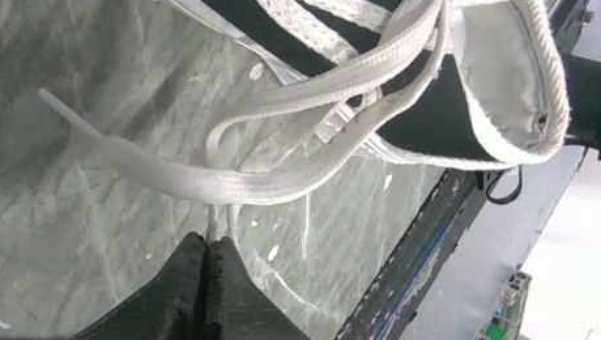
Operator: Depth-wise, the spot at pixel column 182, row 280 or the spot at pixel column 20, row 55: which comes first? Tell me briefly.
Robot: The spot at pixel column 182, row 280 is closest.
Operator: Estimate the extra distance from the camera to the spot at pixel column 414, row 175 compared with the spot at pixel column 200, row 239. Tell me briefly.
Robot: That's about 23.9cm.
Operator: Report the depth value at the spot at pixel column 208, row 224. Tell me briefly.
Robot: The camera is 21.0cm from the spot at pixel column 208, row 224.
